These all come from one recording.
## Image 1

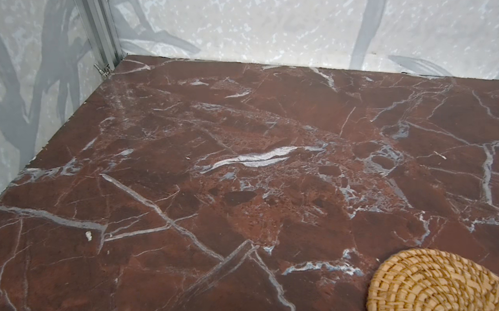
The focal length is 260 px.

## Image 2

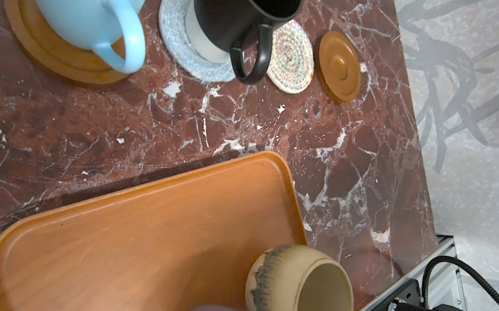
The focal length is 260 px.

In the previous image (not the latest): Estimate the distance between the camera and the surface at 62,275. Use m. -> About 0.17 m.
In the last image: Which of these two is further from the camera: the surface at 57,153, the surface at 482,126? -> The surface at 482,126.
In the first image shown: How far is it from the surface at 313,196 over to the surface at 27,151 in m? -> About 0.34 m.
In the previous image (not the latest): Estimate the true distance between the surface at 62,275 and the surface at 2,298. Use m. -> About 0.04 m.
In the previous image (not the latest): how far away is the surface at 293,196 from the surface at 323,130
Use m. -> About 0.10 m.
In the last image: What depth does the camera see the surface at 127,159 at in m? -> About 0.25 m.
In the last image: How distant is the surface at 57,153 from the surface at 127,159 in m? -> About 0.06 m.
